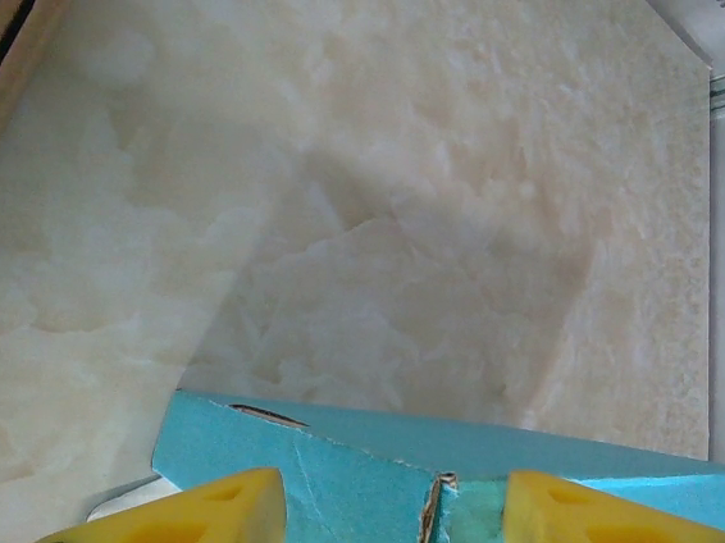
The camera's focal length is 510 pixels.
[request] With the thin blue paper box at (396, 496) as the goal, is the required motion of the brown cardboard box at (21, 24) to the left or to the right in the image?
[reply] Right.
[request] Would the fingertips end up beyond the brown cardboard box at (21, 24) if the gripper moved forward exactly 10 cm? Yes or no?
[reply] Yes.
[request] vertically in the picture, does the thin blue paper box at (396, 496) go down or up to reach the brown cardboard box at (21, 24)?
[reply] Up.
